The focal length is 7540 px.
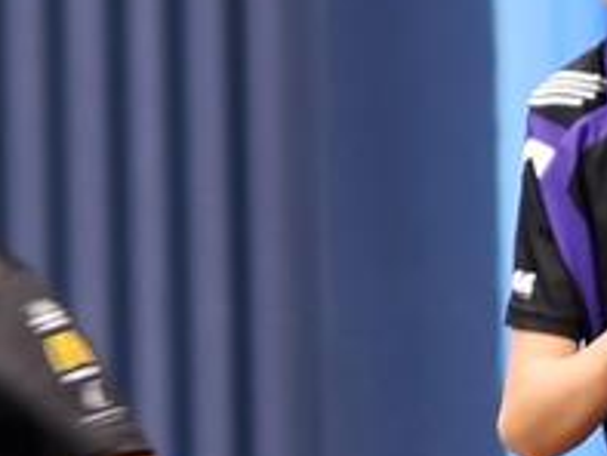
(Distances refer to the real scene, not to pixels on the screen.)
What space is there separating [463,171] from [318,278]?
0.27m

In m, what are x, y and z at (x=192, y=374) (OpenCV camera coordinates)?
(-0.16, 0.22, 11.15)

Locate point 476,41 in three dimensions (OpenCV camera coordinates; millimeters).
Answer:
(253, -273, 11064)

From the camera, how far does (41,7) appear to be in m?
11.0

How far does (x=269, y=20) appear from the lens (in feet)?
36.3

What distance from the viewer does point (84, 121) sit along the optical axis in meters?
11.0

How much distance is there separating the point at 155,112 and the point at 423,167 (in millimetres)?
408

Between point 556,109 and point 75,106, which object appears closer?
point 556,109

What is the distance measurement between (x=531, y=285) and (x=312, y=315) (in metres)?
3.88

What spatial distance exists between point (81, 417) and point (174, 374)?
4.45 metres

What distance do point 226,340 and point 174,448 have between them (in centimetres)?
18

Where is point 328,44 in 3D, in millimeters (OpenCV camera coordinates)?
(36, -269, 11059)

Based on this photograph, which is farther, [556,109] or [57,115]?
[57,115]

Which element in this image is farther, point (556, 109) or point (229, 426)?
point (229, 426)

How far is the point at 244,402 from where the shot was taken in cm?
1121

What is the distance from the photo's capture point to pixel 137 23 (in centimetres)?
1103

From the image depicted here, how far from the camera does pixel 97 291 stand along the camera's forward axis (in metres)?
11.0

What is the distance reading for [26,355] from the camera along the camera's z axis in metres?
6.74

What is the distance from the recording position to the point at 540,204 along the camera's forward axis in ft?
24.0

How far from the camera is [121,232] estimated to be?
11117 mm

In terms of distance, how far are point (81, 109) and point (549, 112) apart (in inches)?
147
